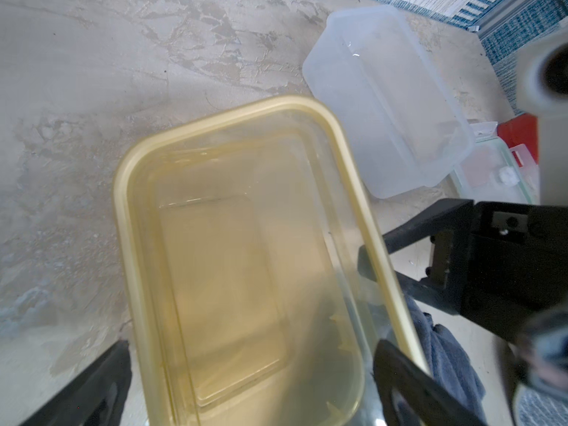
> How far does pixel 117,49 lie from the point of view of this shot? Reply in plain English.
The distance between the lens and pixel 117,49 is 19.9 centimetres.
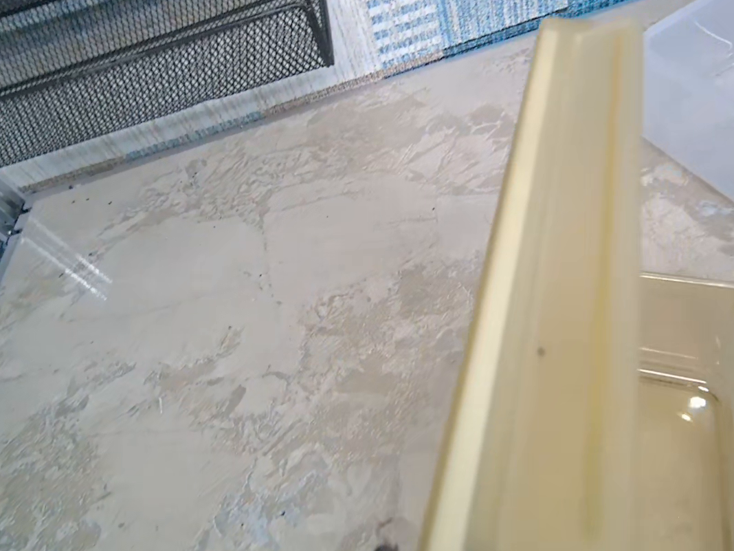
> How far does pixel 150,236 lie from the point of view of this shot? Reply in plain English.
The distance between the lens and pixel 150,236 is 43.4 centimetres.
